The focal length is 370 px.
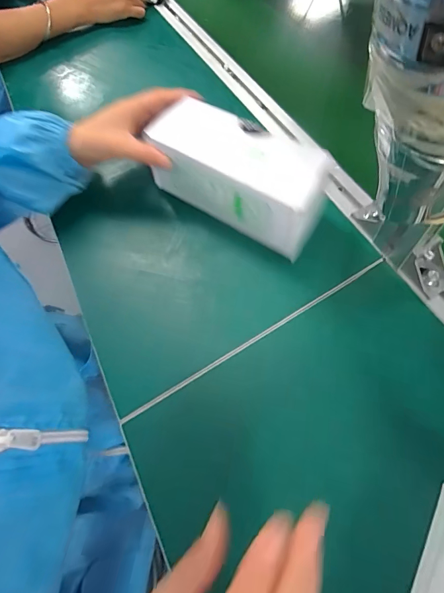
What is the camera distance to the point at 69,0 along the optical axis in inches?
20.72

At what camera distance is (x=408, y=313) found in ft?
1.204

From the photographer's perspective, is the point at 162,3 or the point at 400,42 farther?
the point at 162,3

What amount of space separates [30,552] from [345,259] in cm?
32.3

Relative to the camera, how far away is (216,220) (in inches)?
16.38

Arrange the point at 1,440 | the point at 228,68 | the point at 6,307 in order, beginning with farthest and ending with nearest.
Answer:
the point at 228,68
the point at 6,307
the point at 1,440

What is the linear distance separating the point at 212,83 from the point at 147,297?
0.349 meters

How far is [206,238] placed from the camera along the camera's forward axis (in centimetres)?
41.0

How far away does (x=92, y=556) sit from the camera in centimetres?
38.6

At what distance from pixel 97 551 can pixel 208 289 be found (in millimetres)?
235

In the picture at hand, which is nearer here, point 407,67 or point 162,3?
point 407,67

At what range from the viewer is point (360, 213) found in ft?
1.338

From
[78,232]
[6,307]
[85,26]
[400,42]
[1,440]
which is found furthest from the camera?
[85,26]

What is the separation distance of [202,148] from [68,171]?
15.3 cm

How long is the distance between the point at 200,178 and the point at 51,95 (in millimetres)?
357

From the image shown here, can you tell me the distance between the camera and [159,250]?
410 mm

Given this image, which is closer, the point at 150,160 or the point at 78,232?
the point at 150,160

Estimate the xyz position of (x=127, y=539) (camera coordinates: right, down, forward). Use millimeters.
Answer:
(-87, 208, 429)

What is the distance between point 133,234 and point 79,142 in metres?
0.116

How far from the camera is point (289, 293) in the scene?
1.242 ft

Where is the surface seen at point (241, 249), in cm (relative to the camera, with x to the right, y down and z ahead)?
(2.2, -6.2, 39.9)

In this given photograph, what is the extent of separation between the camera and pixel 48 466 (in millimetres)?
268

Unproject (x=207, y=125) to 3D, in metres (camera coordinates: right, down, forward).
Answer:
(-0.015, -0.189, 0.360)
